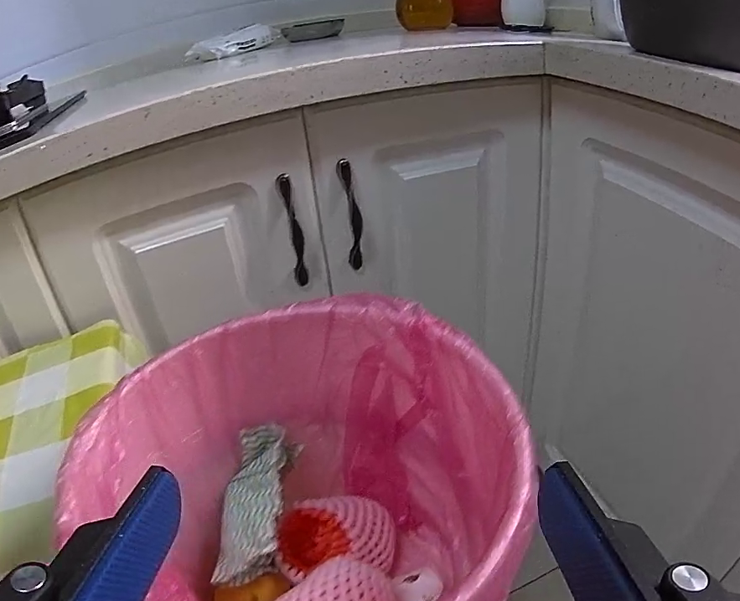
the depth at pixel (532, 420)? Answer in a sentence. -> Seen from the camera, pixel (532, 420) lies at a depth of 0.855 m.
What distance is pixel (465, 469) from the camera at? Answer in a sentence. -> The distance from the camera to pixel (465, 469) is 0.300 m.
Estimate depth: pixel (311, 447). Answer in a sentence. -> Pixel (311, 447) appears at a camera distance of 0.379 m.
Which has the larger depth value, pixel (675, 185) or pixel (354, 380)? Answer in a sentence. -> Of pixel (675, 185) and pixel (354, 380), the more remote from the camera is pixel (675, 185).
